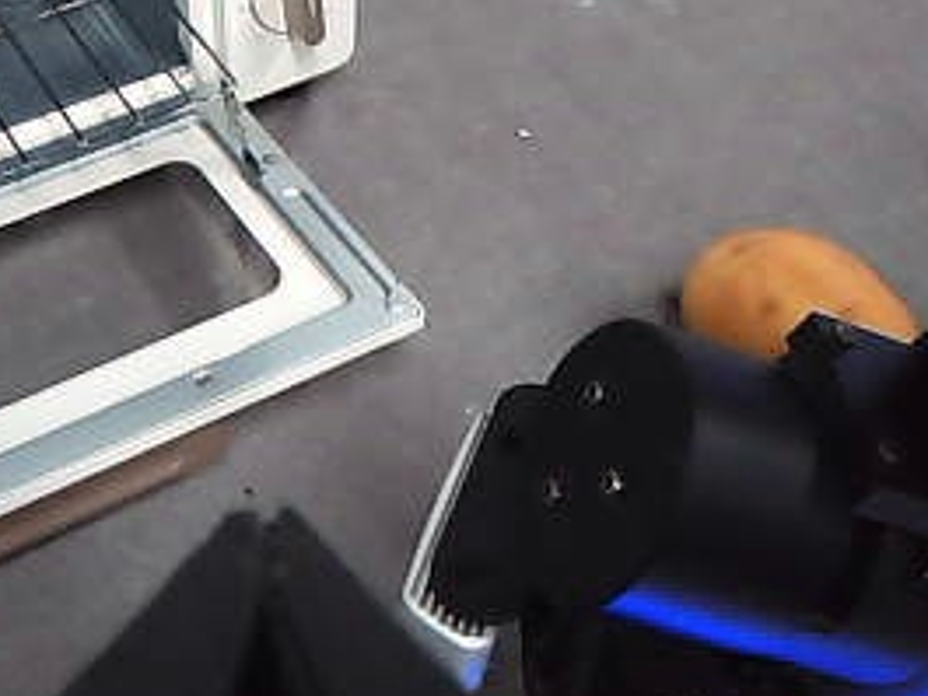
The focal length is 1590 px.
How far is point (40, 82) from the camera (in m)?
0.682
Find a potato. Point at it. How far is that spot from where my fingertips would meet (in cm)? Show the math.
Where the fingertips would meet: pixel (274, 624), depth ≈ 12.3 cm
Potato: pixel (761, 278), depth ≈ 57.3 cm
Forward = object depth - fingertip depth = 57.3 - 12.3 = 45.0 cm
Right of the fingertips ≈ 17.9 cm
Down from the fingertips ≈ -1.7 cm
Total distance = sqrt(forward^2 + right^2 + down^2) = sqrt(45.0^2 + 17.9^2 + (-1.7)^2) = 48.5 cm
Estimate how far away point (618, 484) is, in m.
0.333
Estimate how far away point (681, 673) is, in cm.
37.3
